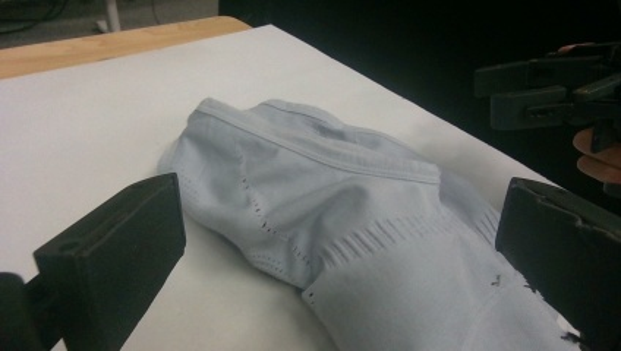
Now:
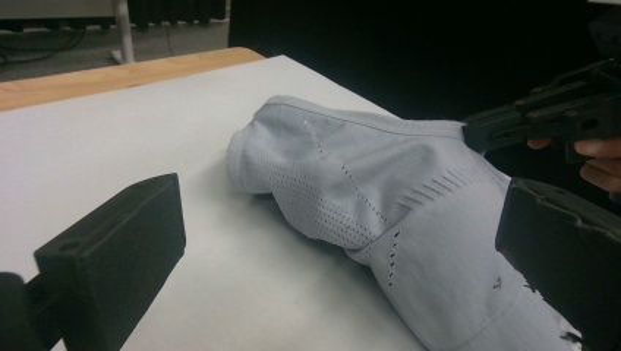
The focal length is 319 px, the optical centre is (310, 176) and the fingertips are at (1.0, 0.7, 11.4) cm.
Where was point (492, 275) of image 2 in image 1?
[489, 274]
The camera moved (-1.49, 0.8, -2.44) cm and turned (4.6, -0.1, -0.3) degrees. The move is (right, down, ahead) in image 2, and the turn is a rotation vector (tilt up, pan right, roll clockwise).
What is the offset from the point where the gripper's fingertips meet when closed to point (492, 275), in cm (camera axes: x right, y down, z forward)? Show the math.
Same point in image 1: (489, 274)
Lens distortion: small
Without the rotation = (489, 274) rotated by (-4.6, 0.1, 0.3) degrees = (494, 304)
Parallax in y = 304 - 275 = 29 px
Pixels from centre = 304 - 176 = 128 px
Depth = (focal length × move down - pixels from centre × move ahead) / parallax = (319 × 0.8 - 128 × (-2.44)) / 29 = (255.2 - (-312.32)) / 29 = 567.52 / 29 = 19.6 cm
Right of the camera ≈ 11.3 cm
Down from the camera ≈ 6.2 cm
Offset = (right, down, depth) - fingertips = (11.3, 6.2, 19.6) - (1.0, 0.7, 11.4) = (10.3, 5.5, 8.2) cm
Is that point where the fingertips would close? no
